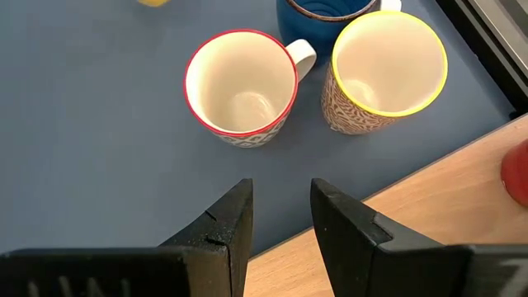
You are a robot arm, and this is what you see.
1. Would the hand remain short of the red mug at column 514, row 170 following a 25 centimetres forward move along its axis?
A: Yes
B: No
B: No
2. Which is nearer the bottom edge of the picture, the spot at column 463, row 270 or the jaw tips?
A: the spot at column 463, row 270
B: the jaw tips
A: the spot at column 463, row 270
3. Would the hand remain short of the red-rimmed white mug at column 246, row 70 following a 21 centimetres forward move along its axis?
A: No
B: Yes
A: No
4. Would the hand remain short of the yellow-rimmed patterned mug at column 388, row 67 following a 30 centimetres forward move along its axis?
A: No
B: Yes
A: No
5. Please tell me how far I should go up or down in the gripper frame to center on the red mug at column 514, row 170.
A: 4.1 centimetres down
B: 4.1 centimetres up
A: 4.1 centimetres down
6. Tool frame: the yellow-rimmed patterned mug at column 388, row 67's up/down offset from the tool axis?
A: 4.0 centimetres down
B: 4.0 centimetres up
B: 4.0 centimetres up
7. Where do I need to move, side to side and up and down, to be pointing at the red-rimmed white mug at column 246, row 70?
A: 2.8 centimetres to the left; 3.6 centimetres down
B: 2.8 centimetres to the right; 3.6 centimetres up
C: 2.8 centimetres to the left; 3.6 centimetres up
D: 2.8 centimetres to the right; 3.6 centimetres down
C: 2.8 centimetres to the left; 3.6 centimetres up
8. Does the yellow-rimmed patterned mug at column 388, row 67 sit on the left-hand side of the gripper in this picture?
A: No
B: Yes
A: No
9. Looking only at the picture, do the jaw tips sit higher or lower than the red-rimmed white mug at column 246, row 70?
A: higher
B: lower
B: lower
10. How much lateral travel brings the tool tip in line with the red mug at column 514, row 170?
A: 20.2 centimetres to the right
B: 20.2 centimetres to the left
A: 20.2 centimetres to the right
